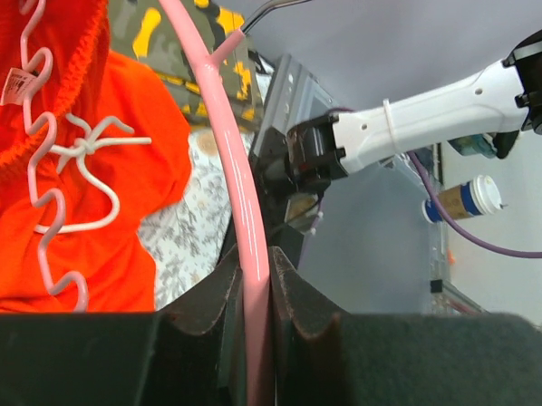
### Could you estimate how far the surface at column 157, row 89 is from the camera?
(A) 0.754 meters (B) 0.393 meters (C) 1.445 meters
B

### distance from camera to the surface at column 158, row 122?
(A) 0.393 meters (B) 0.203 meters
A

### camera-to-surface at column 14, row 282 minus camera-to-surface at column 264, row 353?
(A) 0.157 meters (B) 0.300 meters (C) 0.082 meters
A

